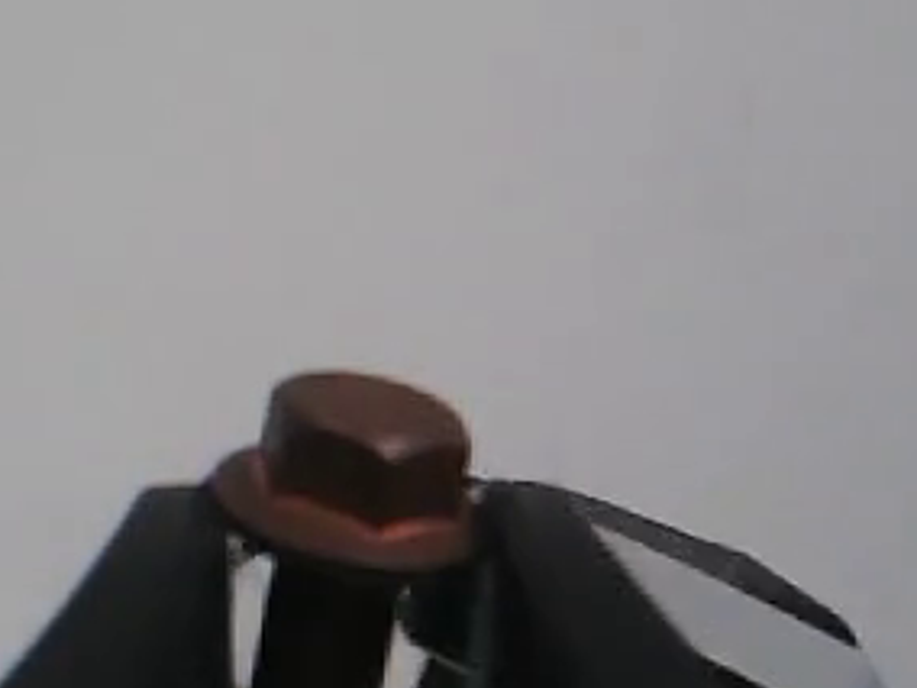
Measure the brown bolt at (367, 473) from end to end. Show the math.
True size ≈ 1.5 cm
Endpoints: (260, 448), (470, 498)
Apparent size = √((470 - 260)² + (498 - 448)²) = 216 px
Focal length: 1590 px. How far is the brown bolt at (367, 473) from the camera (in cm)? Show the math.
Distance = focal length · true size / apparent size = 1590 · 1.5 / 216 = 11.0 cm
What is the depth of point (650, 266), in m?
0.697
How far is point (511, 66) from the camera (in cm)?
71.4
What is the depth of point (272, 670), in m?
0.110
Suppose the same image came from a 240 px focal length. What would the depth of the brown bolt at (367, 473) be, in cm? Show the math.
Distance = focal length · true size / apparent size = 240 · 1.5 / 216 = 1.7 cm
